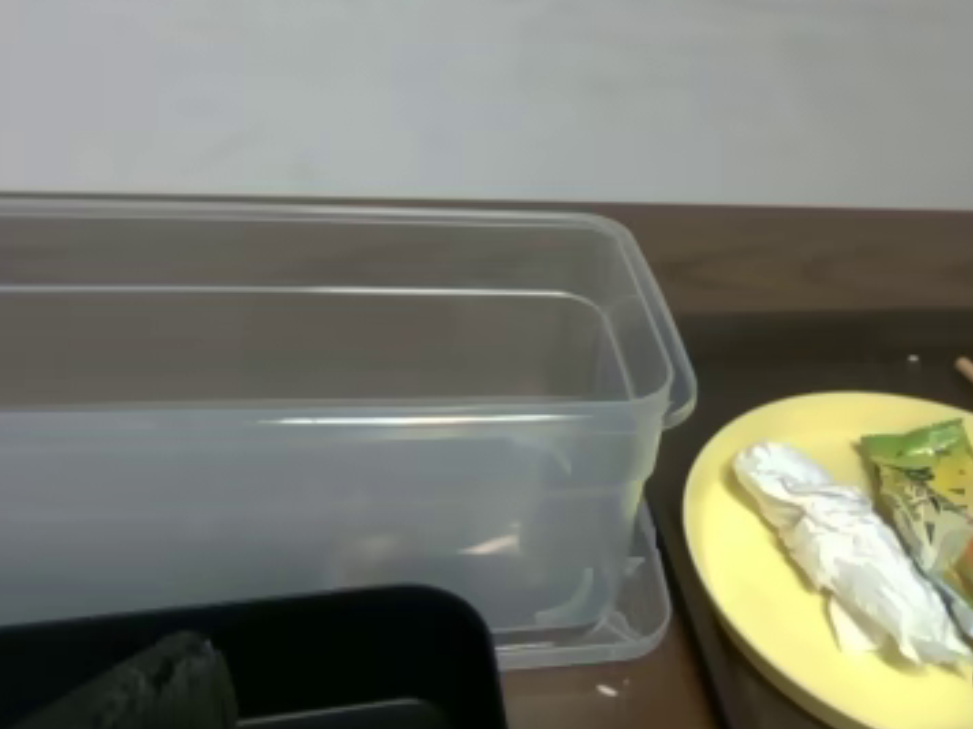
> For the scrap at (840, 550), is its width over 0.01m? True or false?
true
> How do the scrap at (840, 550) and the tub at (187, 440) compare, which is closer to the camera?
the tub
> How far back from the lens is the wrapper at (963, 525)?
33.3cm
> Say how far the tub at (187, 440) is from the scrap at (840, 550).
21.0cm
